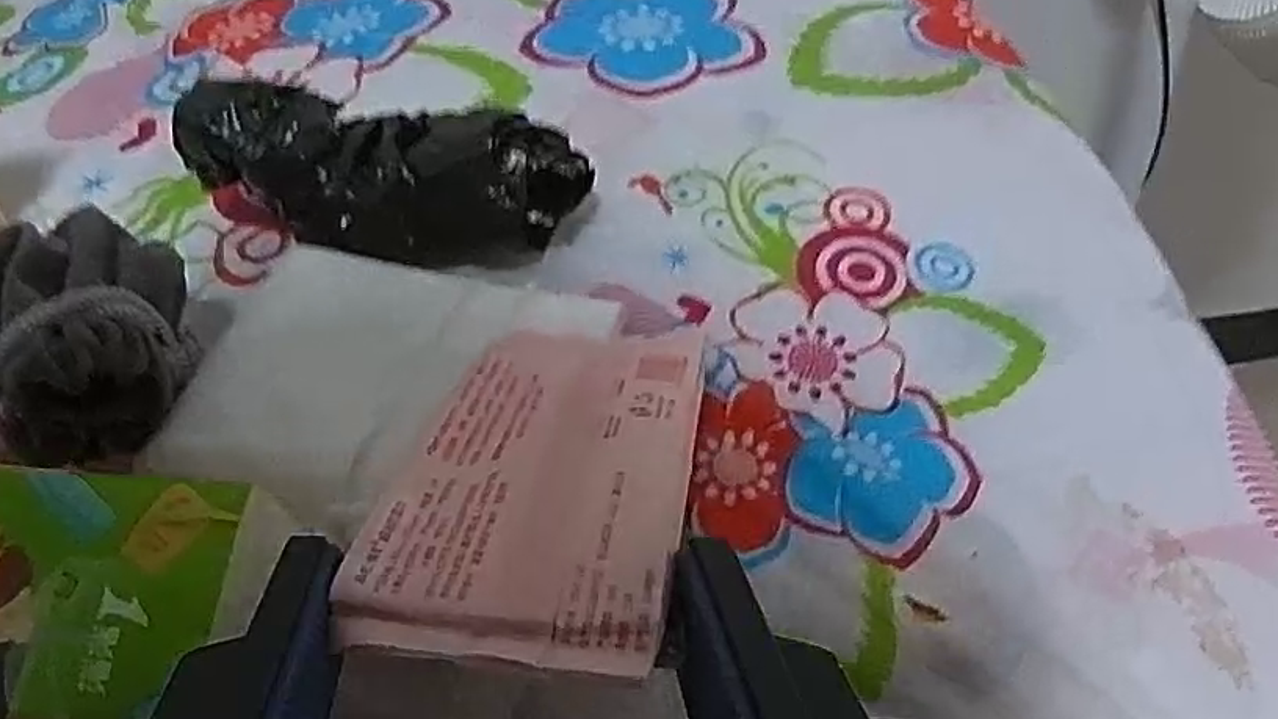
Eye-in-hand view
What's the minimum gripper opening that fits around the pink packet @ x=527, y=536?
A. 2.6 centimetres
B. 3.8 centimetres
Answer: B
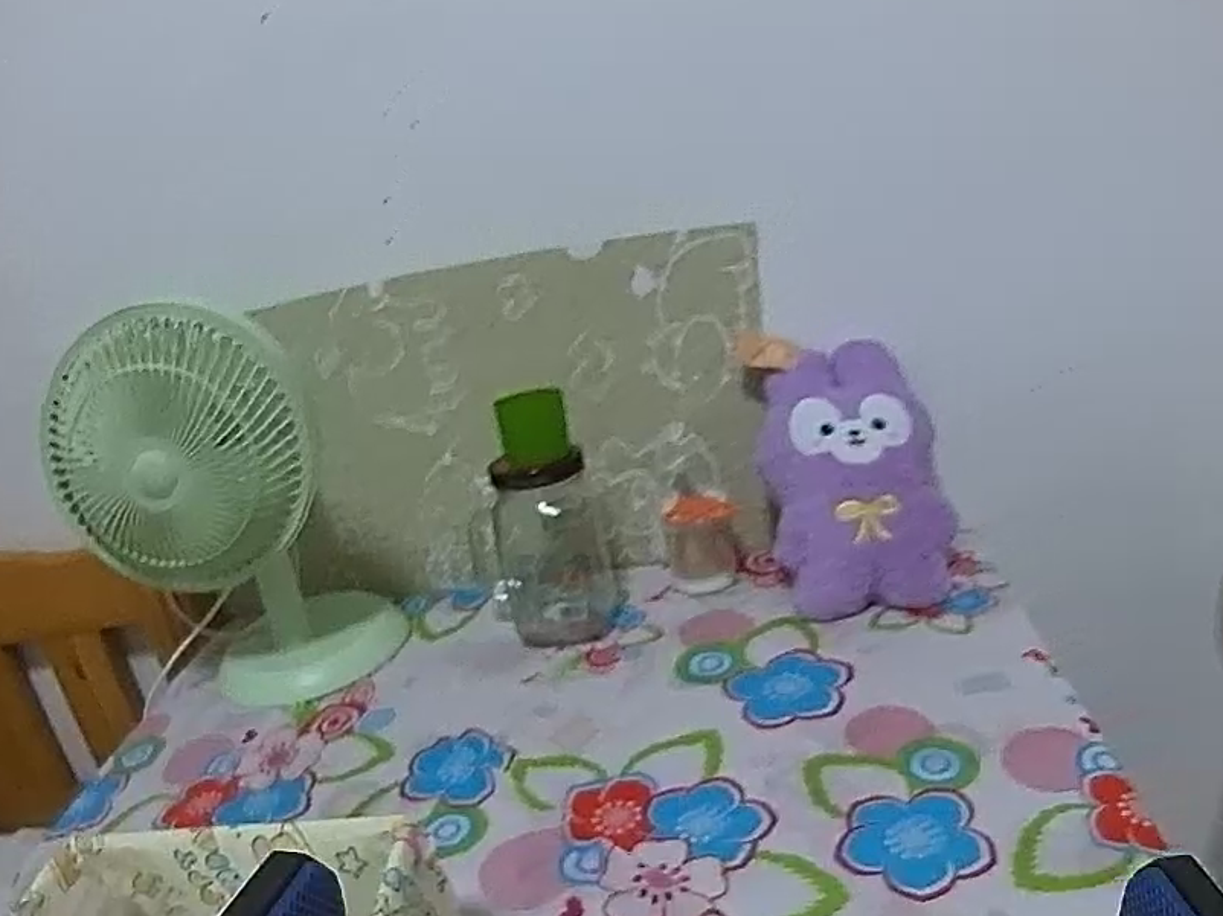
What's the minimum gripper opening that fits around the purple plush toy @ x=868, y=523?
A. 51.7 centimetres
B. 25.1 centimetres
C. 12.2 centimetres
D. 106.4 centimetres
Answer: C
